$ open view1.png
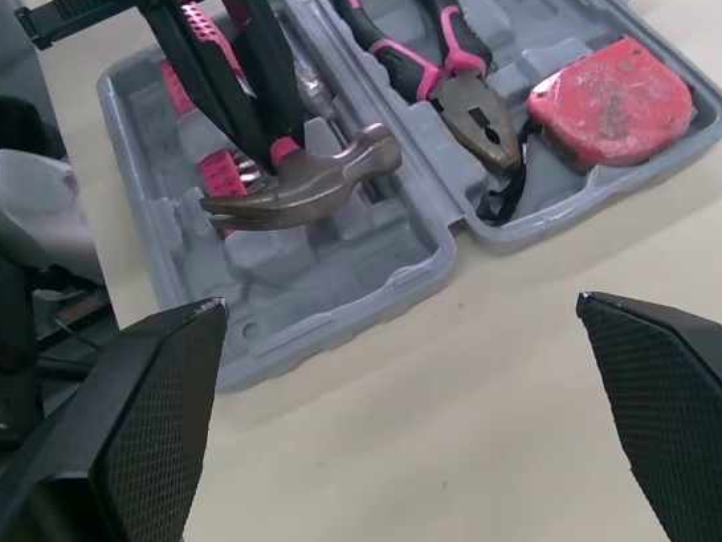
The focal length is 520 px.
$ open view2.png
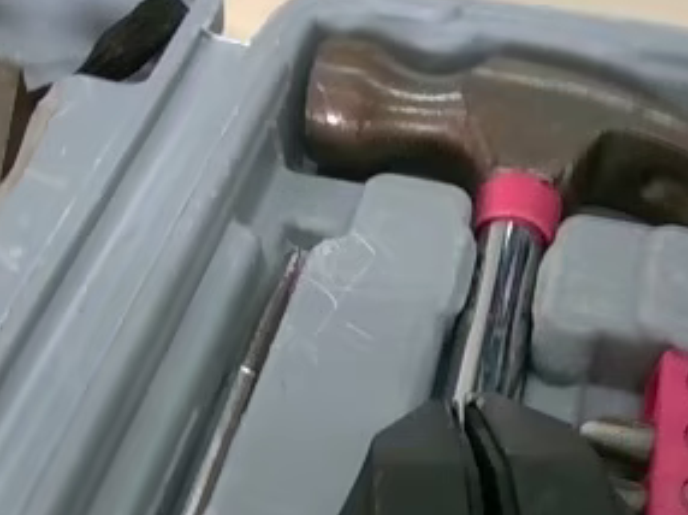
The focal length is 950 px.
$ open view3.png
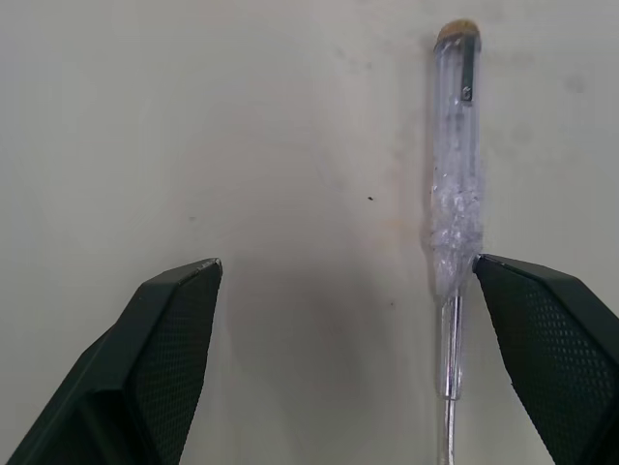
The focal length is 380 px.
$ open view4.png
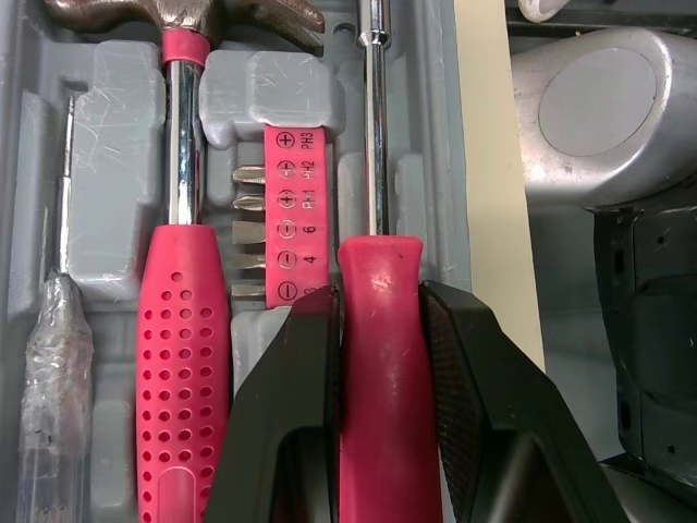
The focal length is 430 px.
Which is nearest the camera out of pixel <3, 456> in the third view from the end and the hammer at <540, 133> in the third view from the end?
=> pixel <3, 456> in the third view from the end
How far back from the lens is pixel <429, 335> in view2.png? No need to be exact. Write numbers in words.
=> one hundred nineteen millimetres
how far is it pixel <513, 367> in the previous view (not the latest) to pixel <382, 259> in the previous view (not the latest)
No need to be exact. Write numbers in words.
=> forty-one millimetres
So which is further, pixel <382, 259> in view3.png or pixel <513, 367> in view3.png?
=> pixel <382, 259> in view3.png
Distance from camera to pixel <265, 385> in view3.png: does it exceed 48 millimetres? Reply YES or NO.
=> YES
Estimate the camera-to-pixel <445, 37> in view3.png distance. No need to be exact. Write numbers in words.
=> one hundred fourteen millimetres
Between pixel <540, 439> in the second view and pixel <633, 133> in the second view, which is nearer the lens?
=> pixel <540, 439> in the second view
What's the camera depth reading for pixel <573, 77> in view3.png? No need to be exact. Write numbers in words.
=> one hundred fifteen millimetres
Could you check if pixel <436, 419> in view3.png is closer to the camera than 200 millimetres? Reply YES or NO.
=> YES
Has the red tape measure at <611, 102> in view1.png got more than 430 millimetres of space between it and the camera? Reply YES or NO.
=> NO
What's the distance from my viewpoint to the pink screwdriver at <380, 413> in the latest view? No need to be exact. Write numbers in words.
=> eighty-one millimetres
